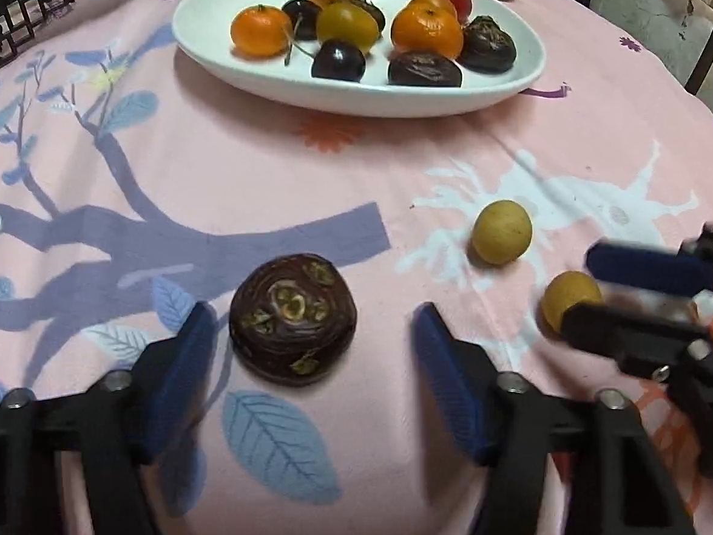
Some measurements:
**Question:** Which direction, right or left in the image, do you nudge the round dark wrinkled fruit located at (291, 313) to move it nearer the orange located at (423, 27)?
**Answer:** right

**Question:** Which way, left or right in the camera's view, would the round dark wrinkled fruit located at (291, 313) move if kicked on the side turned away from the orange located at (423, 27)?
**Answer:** right

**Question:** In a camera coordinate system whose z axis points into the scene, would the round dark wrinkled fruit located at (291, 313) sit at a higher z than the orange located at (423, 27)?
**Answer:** no

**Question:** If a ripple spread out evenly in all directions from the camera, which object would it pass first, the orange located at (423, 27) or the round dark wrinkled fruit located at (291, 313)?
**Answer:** the round dark wrinkled fruit

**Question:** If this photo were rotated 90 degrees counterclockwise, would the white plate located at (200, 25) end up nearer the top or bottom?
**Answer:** bottom

